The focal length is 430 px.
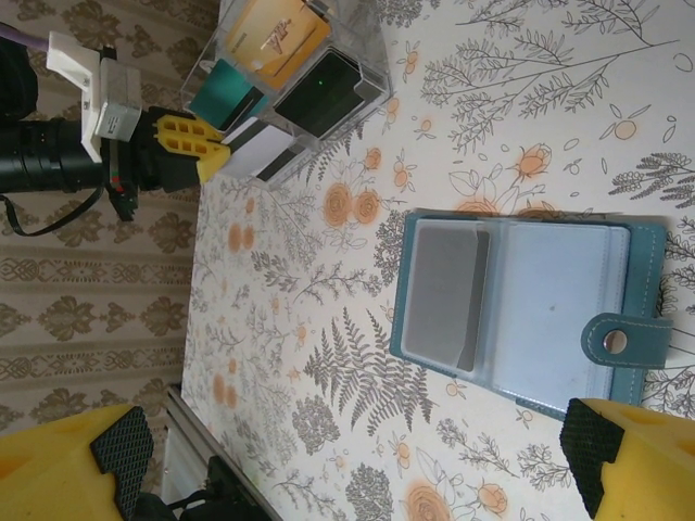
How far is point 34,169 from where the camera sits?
1.073 ft

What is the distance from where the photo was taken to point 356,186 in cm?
36.3

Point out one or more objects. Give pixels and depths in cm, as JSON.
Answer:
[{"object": "grey card", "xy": [443, 294], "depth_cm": 27.3}, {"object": "thin card", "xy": [257, 152], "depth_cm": 40.3}]

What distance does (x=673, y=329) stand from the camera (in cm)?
18.7

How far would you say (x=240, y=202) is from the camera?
0.54 meters

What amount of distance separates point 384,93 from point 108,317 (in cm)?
56.3

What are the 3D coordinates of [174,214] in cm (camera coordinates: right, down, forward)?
(-29.2, -7.6, 69.9)

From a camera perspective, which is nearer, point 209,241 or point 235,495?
point 235,495

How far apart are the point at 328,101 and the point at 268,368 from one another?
28.3cm

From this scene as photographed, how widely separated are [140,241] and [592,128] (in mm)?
648

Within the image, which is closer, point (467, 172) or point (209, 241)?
point (467, 172)

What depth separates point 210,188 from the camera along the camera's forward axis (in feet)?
2.05

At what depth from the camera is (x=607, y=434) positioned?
0.258 ft

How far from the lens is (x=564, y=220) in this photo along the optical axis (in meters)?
0.22

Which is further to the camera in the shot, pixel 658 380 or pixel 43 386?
pixel 43 386

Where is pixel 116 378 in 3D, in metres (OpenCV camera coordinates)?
(-0.376, 0.190, 0.676)

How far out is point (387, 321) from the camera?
32.7 cm

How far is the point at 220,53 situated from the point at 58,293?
0.46 m
